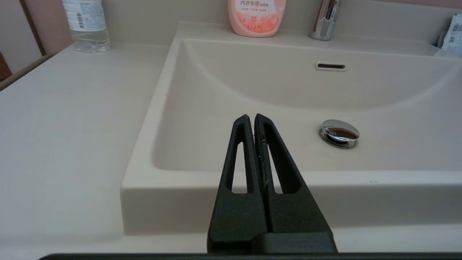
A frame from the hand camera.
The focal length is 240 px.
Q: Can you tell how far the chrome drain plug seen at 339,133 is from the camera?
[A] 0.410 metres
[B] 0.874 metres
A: [A]
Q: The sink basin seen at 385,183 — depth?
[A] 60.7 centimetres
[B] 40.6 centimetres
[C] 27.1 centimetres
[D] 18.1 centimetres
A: [D]
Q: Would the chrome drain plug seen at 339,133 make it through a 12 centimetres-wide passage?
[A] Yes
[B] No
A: [A]
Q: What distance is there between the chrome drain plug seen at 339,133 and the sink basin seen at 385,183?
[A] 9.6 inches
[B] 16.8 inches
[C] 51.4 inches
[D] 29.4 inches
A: [A]
